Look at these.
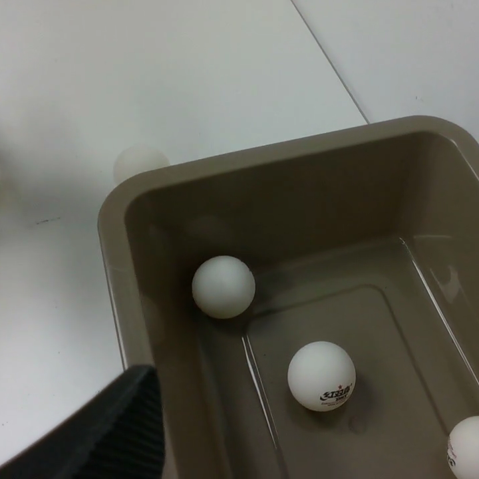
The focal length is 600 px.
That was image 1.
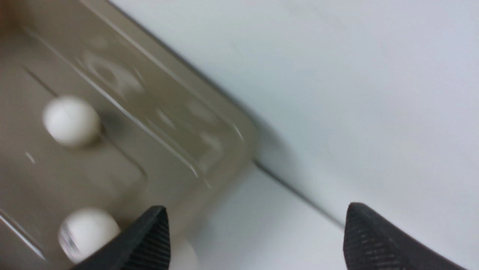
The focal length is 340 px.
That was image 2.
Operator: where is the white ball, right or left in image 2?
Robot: left
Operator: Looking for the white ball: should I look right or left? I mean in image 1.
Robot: right
